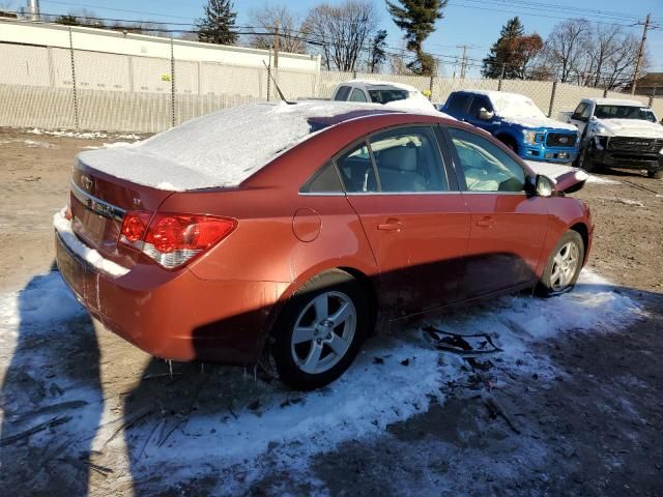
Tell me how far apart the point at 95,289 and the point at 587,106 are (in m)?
15.6

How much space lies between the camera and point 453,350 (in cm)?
373

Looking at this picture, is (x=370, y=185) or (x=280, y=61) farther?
(x=280, y=61)

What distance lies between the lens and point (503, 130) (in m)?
12.4

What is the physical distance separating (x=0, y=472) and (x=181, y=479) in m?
0.80

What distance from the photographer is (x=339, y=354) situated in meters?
3.18

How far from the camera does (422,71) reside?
5428cm

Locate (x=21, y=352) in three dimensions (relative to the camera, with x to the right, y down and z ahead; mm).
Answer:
(-1945, 653, 3301)

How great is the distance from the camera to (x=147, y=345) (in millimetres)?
2598

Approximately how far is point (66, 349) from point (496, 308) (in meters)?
3.34

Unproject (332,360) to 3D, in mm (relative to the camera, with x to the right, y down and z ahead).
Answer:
(3, 677, 3172)

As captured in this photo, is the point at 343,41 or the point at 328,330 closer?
the point at 328,330

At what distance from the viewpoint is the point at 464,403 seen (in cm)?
314

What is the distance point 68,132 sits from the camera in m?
16.2

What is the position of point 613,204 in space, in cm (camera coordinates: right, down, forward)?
(539, -84, 1006)

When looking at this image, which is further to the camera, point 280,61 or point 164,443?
point 280,61

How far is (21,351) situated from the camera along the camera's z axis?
3314 mm

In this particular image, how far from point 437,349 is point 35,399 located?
2.51m

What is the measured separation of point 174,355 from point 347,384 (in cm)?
111

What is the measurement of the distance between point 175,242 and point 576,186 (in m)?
4.33

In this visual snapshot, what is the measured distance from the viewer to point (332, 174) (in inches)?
118

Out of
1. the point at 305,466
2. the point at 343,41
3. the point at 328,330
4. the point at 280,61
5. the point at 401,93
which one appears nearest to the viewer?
the point at 305,466

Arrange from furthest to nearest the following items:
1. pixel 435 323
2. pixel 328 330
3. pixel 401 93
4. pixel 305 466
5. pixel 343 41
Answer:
pixel 343 41
pixel 401 93
pixel 435 323
pixel 328 330
pixel 305 466
